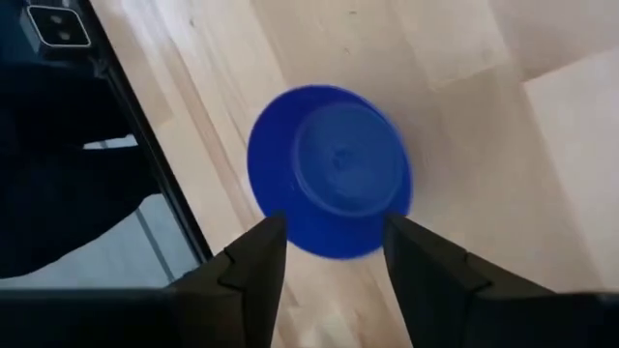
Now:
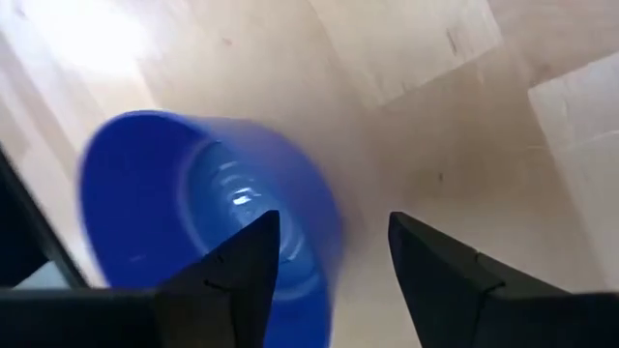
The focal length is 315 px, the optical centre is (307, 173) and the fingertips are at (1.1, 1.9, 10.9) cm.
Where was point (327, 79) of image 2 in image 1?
[408, 73]
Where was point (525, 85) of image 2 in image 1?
[520, 81]
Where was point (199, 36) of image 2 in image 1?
[327, 45]
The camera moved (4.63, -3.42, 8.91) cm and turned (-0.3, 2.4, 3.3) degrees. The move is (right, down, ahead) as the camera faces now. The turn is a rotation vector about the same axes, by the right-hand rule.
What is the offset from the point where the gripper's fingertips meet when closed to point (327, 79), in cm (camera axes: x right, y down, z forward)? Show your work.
Match in image 1: (408, 73)
Lens distortion: small
Corrected for the turn = (408, 73) rotated by (0.3, -2.4, -3.3) degrees = (388, 67)
Parallax in x = 388 - 327 = 61 px
Pixels from centre = 388 - 307 = 81 px
Depth = (focal length × move right - pixels from centre × move ahead) / parallax = (315 × 4.63 - 81 × 8.91) / 61 = (1458.45 - 721.71) / 61 = 736.74 / 61 = 12.1 cm
Right of the camera = (x - centre x) × depth / focal length = (327 - 307) × 12.1 / 315 = 0.8 cm
Down from the camera = (y - centre y) × depth / focal length = (79 - 173) × 12.1 / 315 = -3.6 cm
Offset = (right, down, depth) - fingertips = (0.8, -3.6, 12.1) - (1.1, 1.9, 10.9) = (-0.3, -5.5, 1.2) cm
Would the fingertips close on that exact spot? no
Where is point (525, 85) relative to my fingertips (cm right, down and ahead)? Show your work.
Match in image 1: (520, 81)
Lens distortion: small, but the parallax is too slight for a reliable depth
Depth ≈ 9.1 cm
Right of the camera ≈ 6.4 cm
Down from the camera ≈ -2.6 cm
Offset = (right, down, depth) - fingertips = (6.4, -2.6, 9.1) - (1.1, 1.9, 10.9) = (5.3, -4.5, -1.8) cm
Would the fingertips close on that exact spot? no
